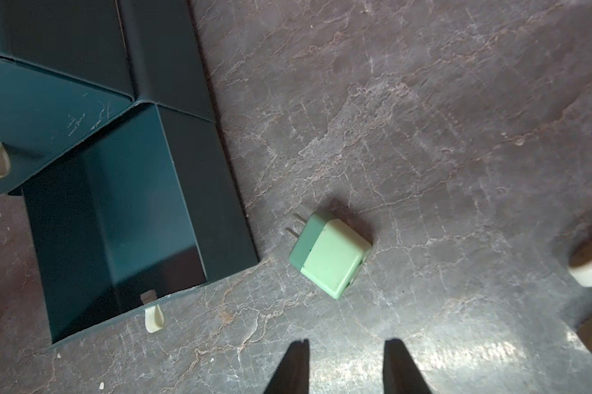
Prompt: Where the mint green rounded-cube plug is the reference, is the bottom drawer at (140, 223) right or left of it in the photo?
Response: Left.

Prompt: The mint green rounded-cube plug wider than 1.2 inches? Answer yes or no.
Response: Yes.

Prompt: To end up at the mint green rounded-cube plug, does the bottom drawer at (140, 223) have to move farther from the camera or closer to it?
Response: Closer.

